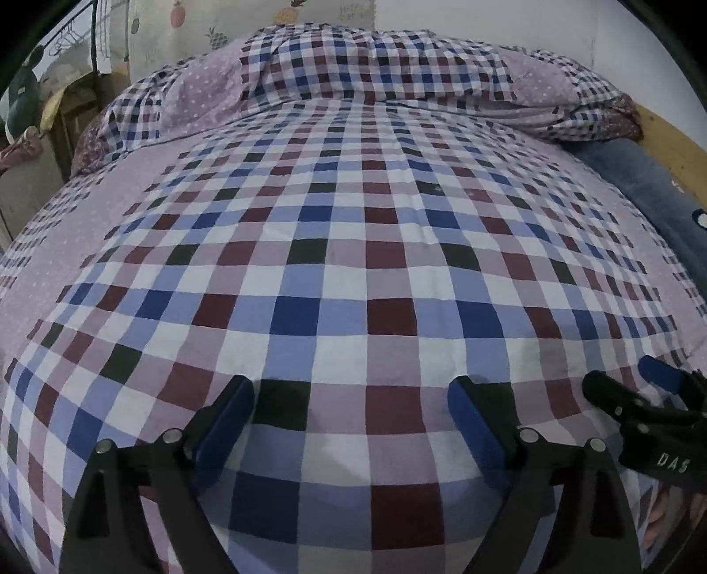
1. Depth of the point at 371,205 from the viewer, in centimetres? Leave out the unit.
21.2
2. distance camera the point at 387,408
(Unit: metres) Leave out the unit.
0.108
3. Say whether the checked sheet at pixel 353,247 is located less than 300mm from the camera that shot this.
yes
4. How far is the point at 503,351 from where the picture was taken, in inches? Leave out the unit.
5.1
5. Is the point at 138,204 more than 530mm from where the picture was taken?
no
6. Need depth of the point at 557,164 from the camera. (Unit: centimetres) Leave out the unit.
38.9
